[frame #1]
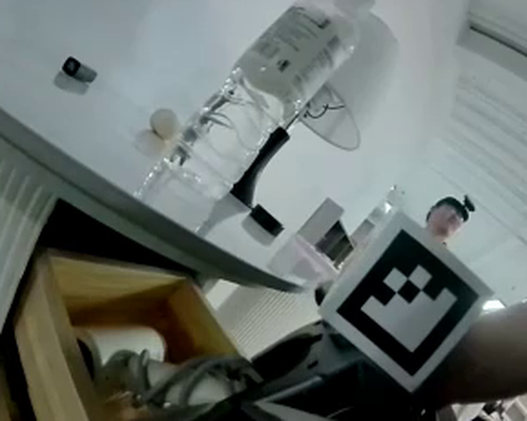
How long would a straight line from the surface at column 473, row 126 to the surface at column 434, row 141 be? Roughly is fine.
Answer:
60 cm
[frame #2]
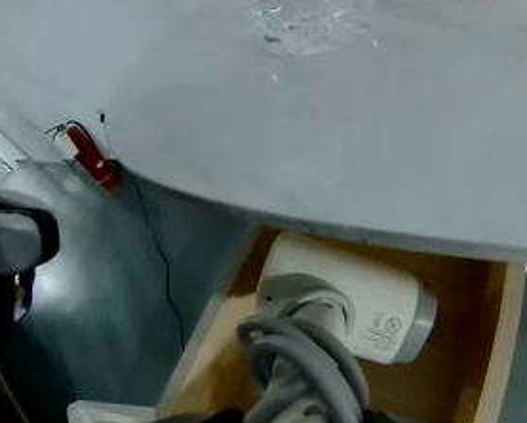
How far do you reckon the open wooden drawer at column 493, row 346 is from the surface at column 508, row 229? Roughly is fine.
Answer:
14 cm
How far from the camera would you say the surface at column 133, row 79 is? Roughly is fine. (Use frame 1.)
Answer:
58 cm
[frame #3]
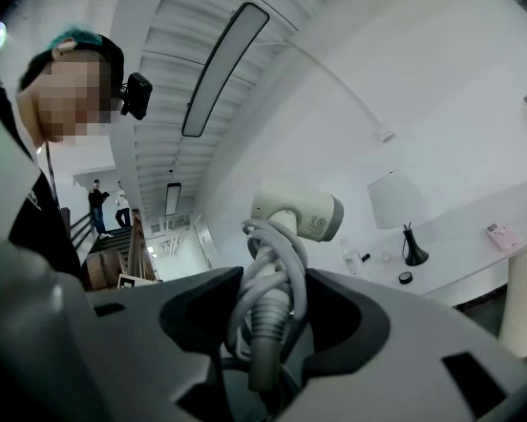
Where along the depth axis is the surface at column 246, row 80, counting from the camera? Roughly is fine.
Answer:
117 cm
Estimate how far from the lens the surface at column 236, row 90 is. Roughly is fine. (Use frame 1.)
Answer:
21 cm
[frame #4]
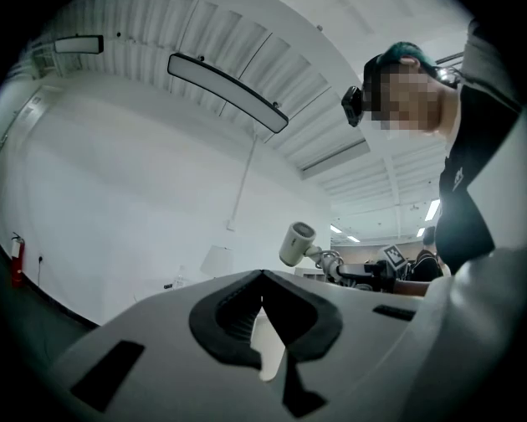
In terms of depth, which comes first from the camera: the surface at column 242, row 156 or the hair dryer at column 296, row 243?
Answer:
the hair dryer at column 296, row 243
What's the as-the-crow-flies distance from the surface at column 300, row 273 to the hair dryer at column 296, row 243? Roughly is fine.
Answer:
146 cm
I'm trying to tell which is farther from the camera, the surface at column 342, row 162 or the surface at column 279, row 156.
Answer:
the surface at column 279, row 156
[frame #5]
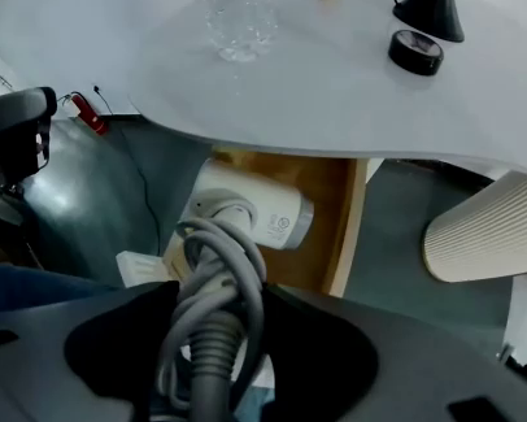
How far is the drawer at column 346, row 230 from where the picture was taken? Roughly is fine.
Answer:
24 cm
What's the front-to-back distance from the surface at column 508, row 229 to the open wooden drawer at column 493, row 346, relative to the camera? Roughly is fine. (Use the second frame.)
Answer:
8 cm
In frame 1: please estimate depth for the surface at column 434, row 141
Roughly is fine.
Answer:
284 cm
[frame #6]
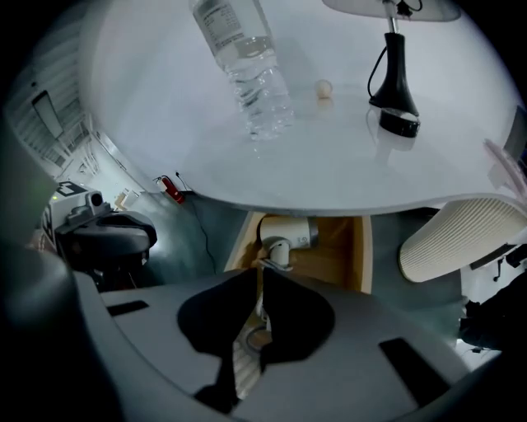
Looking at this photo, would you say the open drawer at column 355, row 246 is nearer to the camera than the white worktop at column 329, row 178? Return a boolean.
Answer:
false
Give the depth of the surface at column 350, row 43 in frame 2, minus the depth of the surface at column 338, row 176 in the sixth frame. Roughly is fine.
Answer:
7 cm
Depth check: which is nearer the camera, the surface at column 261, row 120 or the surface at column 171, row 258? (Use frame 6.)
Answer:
the surface at column 261, row 120
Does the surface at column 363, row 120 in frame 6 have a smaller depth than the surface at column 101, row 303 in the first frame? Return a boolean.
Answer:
true
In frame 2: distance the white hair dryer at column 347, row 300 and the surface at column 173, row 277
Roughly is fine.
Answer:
116 cm
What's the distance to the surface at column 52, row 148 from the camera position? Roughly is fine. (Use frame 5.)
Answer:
146 cm
